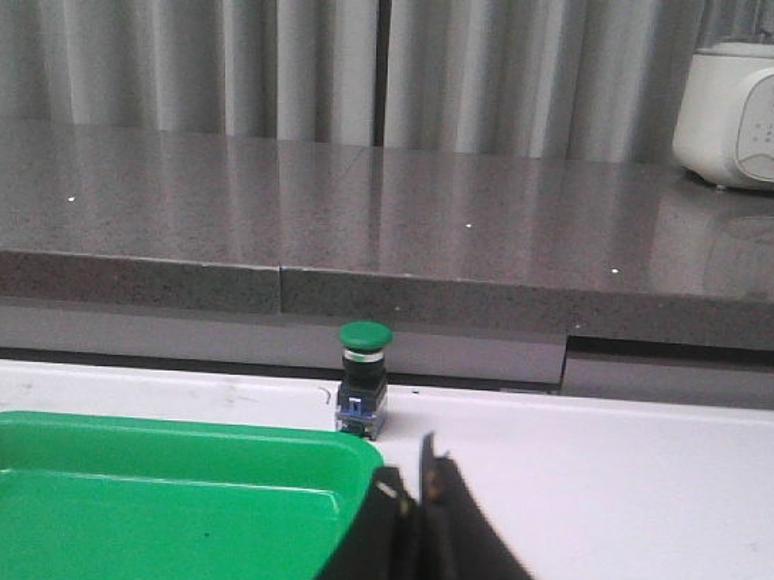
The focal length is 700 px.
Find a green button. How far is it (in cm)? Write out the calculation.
Location: (361, 335)
Edges: (339, 336), (392, 336)
Size in the image = 392 - 339 = 53 px
Real size ≈ 3.6 cm
Depth = focal length * real size / size in the image = 700 * 3.6 / 53 = 47.5 cm
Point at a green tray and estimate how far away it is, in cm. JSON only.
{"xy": [127, 549], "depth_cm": 37.5}
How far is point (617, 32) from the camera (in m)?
1.074
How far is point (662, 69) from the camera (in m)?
1.086
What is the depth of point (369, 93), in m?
1.082
